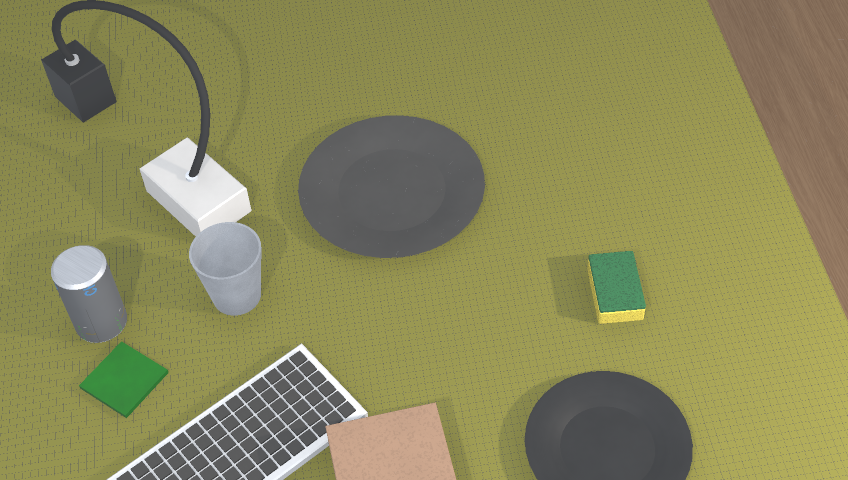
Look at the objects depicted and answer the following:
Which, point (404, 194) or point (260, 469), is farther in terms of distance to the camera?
point (404, 194)

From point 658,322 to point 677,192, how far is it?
21.5 centimetres

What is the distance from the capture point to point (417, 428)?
1437mm

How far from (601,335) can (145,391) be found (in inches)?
22.10

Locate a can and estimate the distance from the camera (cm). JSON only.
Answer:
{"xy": [89, 293], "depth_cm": 150.8}

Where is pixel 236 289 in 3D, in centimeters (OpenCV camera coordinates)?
(-22.9, 6.1, 155.3)

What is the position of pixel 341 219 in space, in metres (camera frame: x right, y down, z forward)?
(-0.110, -0.027, 1.689)

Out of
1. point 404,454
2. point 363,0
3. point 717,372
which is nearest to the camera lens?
point 404,454

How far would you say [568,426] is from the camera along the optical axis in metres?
1.490

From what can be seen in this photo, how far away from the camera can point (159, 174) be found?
1692 mm

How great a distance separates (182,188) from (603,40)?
2.185 ft

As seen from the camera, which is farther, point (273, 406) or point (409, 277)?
point (409, 277)

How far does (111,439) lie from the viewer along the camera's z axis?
59.26 inches

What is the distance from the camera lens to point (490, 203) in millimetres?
1707

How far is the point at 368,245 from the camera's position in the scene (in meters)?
1.655

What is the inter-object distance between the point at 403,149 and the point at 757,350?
55.2cm

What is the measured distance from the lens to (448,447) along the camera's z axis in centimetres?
148.3

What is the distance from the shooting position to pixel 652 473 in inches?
56.95
